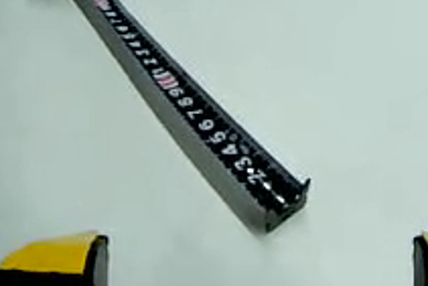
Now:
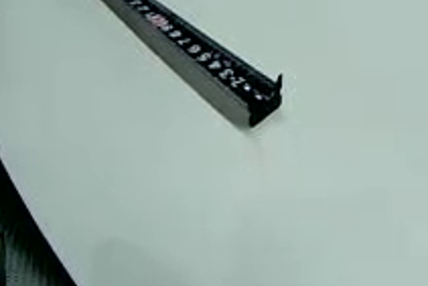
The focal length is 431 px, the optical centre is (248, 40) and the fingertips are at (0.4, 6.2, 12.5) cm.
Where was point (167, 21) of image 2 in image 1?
[177, 82]
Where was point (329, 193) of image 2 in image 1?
out of view
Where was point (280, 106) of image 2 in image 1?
[302, 209]
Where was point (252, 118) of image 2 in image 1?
[269, 223]
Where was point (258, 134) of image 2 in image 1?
[274, 242]
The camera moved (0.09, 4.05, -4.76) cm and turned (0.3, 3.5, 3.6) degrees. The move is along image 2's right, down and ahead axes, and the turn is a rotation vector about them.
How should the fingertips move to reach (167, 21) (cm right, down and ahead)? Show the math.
Same point in image 1: (177, 82)
Lens distortion: small
Without the rotation = (177, 82) rotated by (-0.3, -3.5, -3.6) degrees = (153, 90)
Disparity in y = 90 − 21 = 69 px
Pixels from centre = 90 − 40 = 50 px
Depth = (focal length × move down − pixels from centre × move ahead) ÷ disparity = (431 × 4.05 − 50 × (-4.76)) ÷ 69 = (1745.55 − (-238)) ÷ 69 = 1983.55 ÷ 69 = 28.7 cm
Right of the camera = (x − centre x) × depth ÷ focal length = (167 − 248) × 28.7 ÷ 431 = -5.4 cm
Down from the camera = (y − centre y) × depth ÷ focal length = (21 − 40) × 28.7 ÷ 431 = -1.3 cm
Offset = (right, down, depth) − fingertips = (-5.4, -1.3, 28.7) − (0.4, 6.2, 12.5) = (-5.8, -7.5, 16.2) cm
Between the fingers? no
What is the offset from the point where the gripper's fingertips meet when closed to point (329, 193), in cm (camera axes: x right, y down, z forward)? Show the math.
Same point in image 1: out of view, so can't triangulate
Estimated depth ≈ 20.2 cm
Right of the camera ≈ 4.0 cm
Down from the camera ≈ 7.6 cm
Offset = (right, down, depth) − fingertips = (4.0, 7.6, 20.2) − (0.4, 6.2, 12.5) = (3.6, 1.4, 7.7) cm
Between the fingers? no
